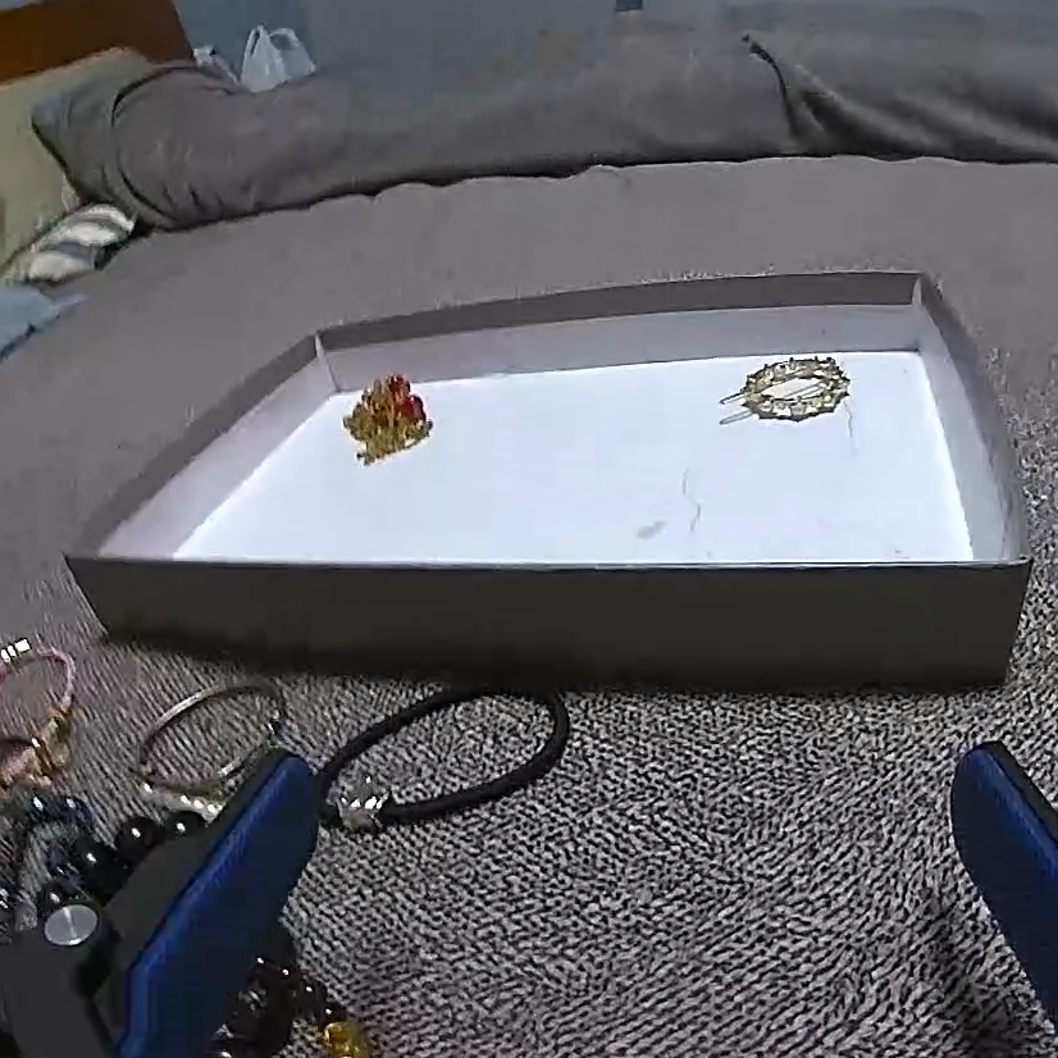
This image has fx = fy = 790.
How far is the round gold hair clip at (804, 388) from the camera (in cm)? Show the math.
Physical size ~ 4.6 cm
Edges: (732, 393), (849, 385)
Apparent size = sqrt((849 - 732)**2 + (393 - 385)**2) = 117 px
Distance = focal length * physical size / apparent size = 790 * 4.6 / 117 = 31.1 cm
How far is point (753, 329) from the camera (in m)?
0.324
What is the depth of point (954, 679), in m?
0.172
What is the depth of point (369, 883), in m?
0.150
